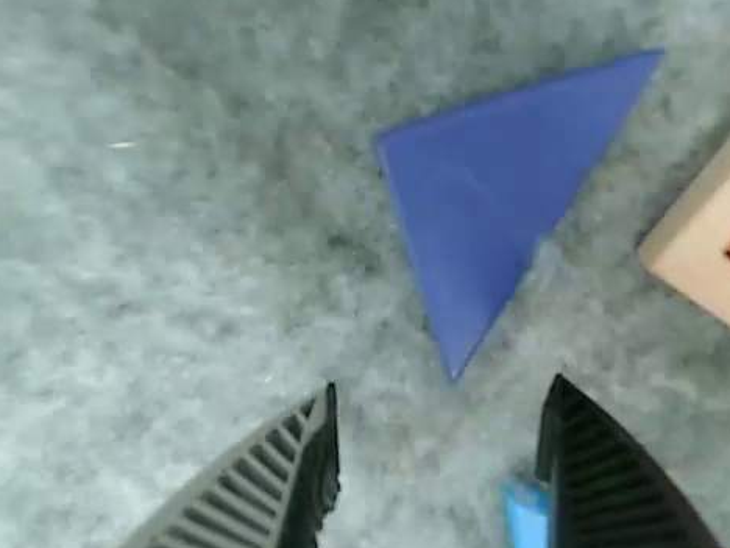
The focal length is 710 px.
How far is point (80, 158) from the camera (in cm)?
12.0
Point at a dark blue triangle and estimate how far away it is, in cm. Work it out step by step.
Pixel: (501, 178)
Opposite edges: (411, 120), (562, 218)
Span in pixels = sqrt((562 - 411)**2 + (218 - 120)**2) = 180 px
Physical span ~ 3.2 cm
Distance = focal length * physical span / span in pixels = 710 * 3.2 / 180 = 12.6 cm
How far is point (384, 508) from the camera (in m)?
0.159
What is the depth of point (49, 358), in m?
0.141
